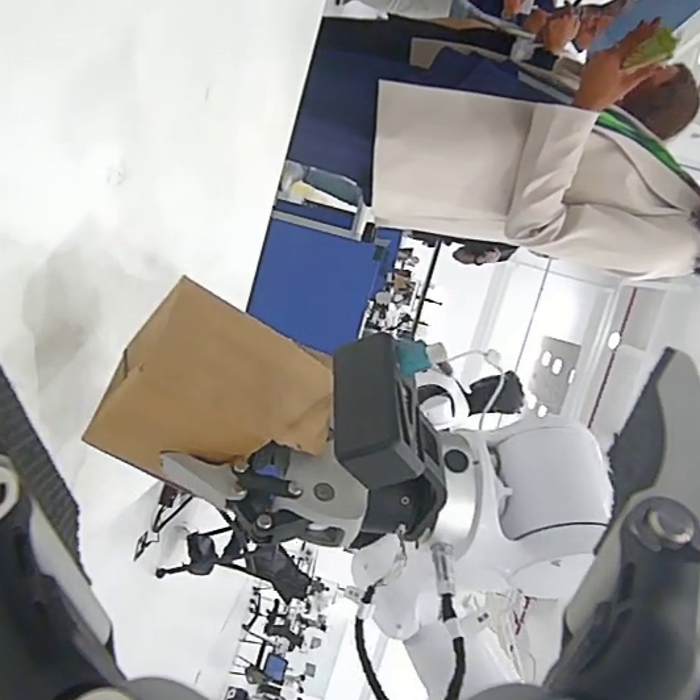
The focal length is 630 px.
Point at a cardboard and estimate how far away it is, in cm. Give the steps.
Position in the image: (207, 382)
Endpoints: (123, 354), (319, 452)
Span in pixels = √((319 - 123)² + (452 - 354)²) = 219 px
Real span ≈ 12.3 cm
Distance from the camera = focal length × real span / span in pixels = 630 × 12.3 / 219 = 35.4 cm
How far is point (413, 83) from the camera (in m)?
1.126
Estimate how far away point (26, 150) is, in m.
0.285
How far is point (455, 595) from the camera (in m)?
0.372
